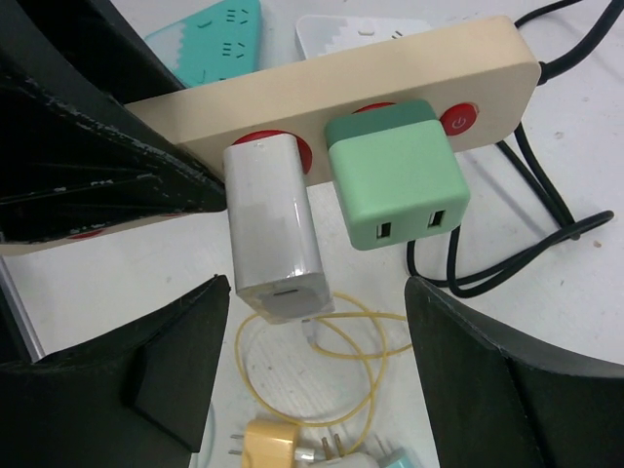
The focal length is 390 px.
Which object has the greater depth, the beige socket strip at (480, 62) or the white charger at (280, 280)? beige socket strip
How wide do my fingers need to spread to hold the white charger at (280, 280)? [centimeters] 3
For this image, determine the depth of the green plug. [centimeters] 12
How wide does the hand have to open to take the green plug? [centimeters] 4
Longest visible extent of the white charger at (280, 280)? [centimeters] 7
